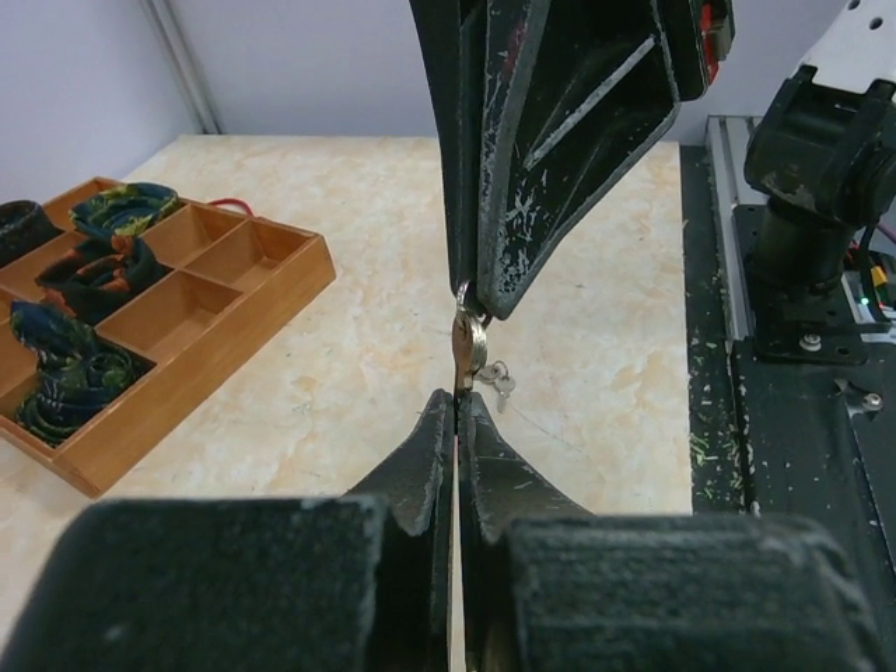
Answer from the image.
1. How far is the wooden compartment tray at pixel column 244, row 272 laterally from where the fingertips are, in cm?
Left by 20.6 cm
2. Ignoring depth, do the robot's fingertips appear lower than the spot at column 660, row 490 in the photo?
No
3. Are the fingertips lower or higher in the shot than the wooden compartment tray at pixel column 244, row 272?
Lower
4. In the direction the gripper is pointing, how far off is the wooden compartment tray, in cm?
~30.1 cm
